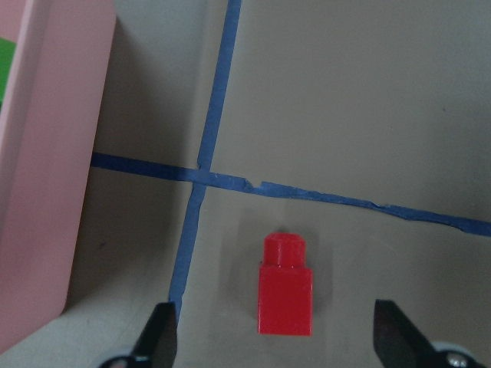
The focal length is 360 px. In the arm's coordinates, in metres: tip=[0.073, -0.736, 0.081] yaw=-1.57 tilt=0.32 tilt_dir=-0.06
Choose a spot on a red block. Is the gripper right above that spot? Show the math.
Red block: pixel (285, 279)
Going straight down, the gripper lands at: (266, 301)
Gap right in the image: about 0.011 m
Gap up in the image: about 0.012 m
Image right, in the arm's axes = (cos(yaw), sin(yaw)) = (cos(-1.57), sin(-1.57)) = (0.001, -1.000)
Image up, in the arm's axes = (-sin(yaw), cos(yaw)) = (1.000, 0.001)
Move = gap right * image right + gap up * image up = 0.011 * (0.001, -1.000) + 0.012 * (1.000, 0.001) = (0.012, -0.011) m
New position = tip + move = (0.073, -0.736) + (0.012, -0.011) = (0.085, -0.747) m
Length of the move = sqrt(0.012^2 + (-0.011)^2) = 0.016 m
Lined up (within 0.02 m)? 0.016 < 0.02, so yes
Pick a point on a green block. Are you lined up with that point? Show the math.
Green block: pixel (8, 46)
Going straight down, the gripper lands at: (266, 301)
Gap right in the image: about -0.156 m
Gap up in the image: about 0.155 m
Image right, in the arm's axes = (cos(yaw), sin(yaw)) = (cos(-1.57), sin(-1.57)) = (0.001, -1.000)
Image up, in the arm's axes = (-sin(yaw), cos(yaw)) = (1.000, 0.001)
Move = gap right * image right + gap up * image up = -0.156 * (0.001, -1.000) + 0.155 * (1.000, 0.001) = (0.155, 0.156) m
New position = tip + move = (0.073, -0.736) + (0.155, 0.156) = (0.228, -0.580) m
Length of the move = sqrt(0.155^2 + 0.156^2) = 0.220 m
Lined up (within 0.02 m)? 0.220 >= 0.02, so no
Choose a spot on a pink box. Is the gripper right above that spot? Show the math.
Pink box: pixel (62, 36)
Going straight down, the gripper lands at: (266, 301)
Gap right in the image: about -0.100 m
Gap up in the image: about 0.133 m
Image right, in the arm's axes = (cos(yaw), sin(yaw)) = (cos(-1.57), sin(-1.57)) = (0.001, -1.000)
Image up, in the arm's axes = (-sin(yaw), cos(yaw)) = (1.000, 0.001)
Move = gap right * image right + gap up * image up = -0.100 * (0.001, -1.000) + 0.133 * (1.000, 0.001) = (0.133, 0.100) m
New position = tip + move = (0.073, -0.736) + (0.133, 0.100) = (0.206, -0.636) m
Length of the move = sqrt(0.133^2 + 0.100^2) = 0.166 m
Lined up (within 0.02 m)? 0.166 >= 0.02, so no
